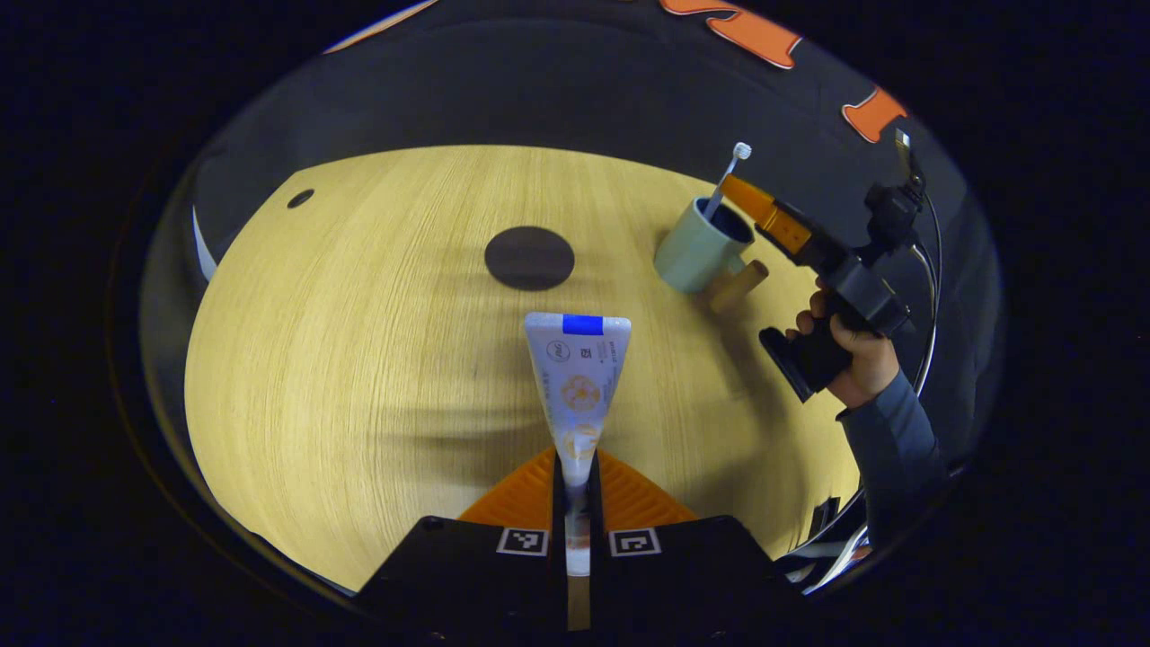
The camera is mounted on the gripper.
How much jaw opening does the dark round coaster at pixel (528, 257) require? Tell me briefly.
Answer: About 8.7 centimeters across.
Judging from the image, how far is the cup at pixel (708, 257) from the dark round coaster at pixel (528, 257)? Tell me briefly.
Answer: Roughly 17.6 centimeters in a straight line.
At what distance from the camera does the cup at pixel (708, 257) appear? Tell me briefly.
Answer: Estimated at 24.9 centimeters.
